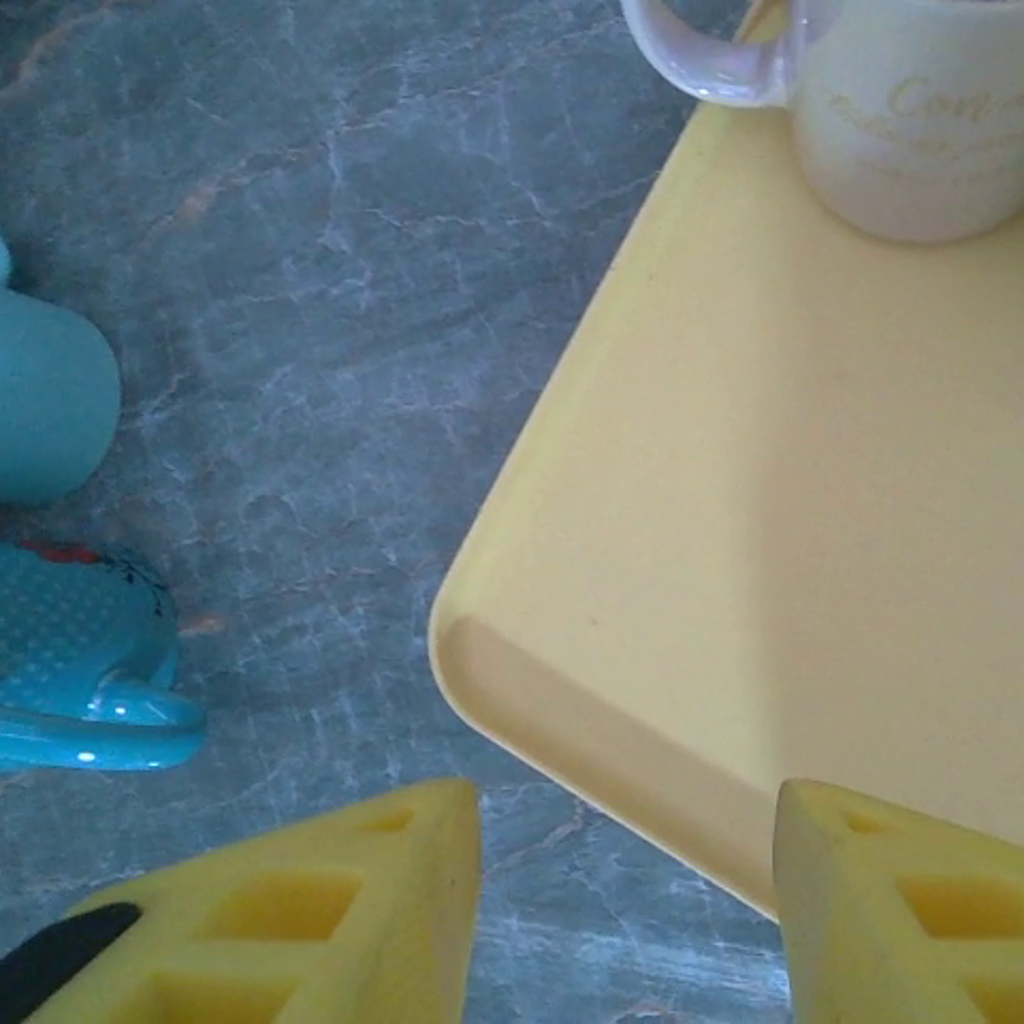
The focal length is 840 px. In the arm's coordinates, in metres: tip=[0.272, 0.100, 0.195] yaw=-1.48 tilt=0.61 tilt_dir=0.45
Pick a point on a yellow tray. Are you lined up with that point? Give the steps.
Yellow tray: pixel (901, 523)
Spot straight below the gripper: (765, 678)
Offset right in the image: about 0.043 m
Offset up in the image: about 0.048 m
Image right, in the arm's axes = (cos(yaw), sin(yaw)) = (cos(-1.48), sin(-1.48)) = (0.091, -0.996)
Image up, in the arm's axes = (-sin(yaw), cos(yaw)) = (0.996, 0.091)
Move = offset right * image right + offset up * image up = 0.043 * (0.091, -0.996) + 0.048 * (0.996, 0.091) = (0.052, -0.038) m
Goal = tip + move = (0.272, 0.100) + (0.052, -0.038) = (0.324, 0.062) m
Length of the move = sqrt(0.052^2 + (-0.038)^2) = 0.064 m
Lined up (within 0.02 m)? 0.064 >= 0.02, so no
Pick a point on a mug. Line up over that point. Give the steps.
Mug: pixel (939, 112)
Spot straight below the gripper: (765, 678)
Offset right in the image: about 0.049 m
Offset up in the image: about 0.134 m
Image right, in the arm's axes = (cos(yaw), sin(yaw)) = (cos(-1.48), sin(-1.48)) = (0.091, -0.996)
Image up, in the arm's axes = (-sin(yaw), cos(yaw)) = (0.996, 0.091)
Move = offset right * image right + offset up * image up = 0.049 * (0.091, -0.996) + 0.134 * (0.996, 0.091) = (0.138, -0.037) m
Goal = tip + move = (0.272, 0.100) + (0.138, -0.037) = (0.410, 0.063) m
Length of the move = sqrt(0.138^2 + (-0.037)^2) = 0.143 m
Already lined up (within 0.02 m)? 0.143 >= 0.02, so no
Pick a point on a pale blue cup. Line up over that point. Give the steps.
Pale blue cup: pixel (56, 634)
Spot straight below the gripper: (765, 678)
Offset right in the image: about -0.224 m
Offset up in the image: about 0.014 m
Image right, in the arm's axes = (cos(yaw), sin(yaw)) = (cos(-1.48), sin(-1.48)) = (0.091, -0.996)
Image up, in the arm's axes = (-sin(yaw), cos(yaw)) = (0.996, 0.091)
Move = offset right * image right + offset up * image up = -0.224 * (0.091, -0.996) + 0.014 * (0.996, 0.091) = (-0.006, 0.224) m
Goal = tip + move = (0.272, 0.100) + (-0.006, 0.224) = (0.266, 0.324) m
Length of the move = sqrt((-0.006)^2 + 0.224^2) = 0.224 m
Already lined up (within 0.02 m)? 0.224 >= 0.02, so no
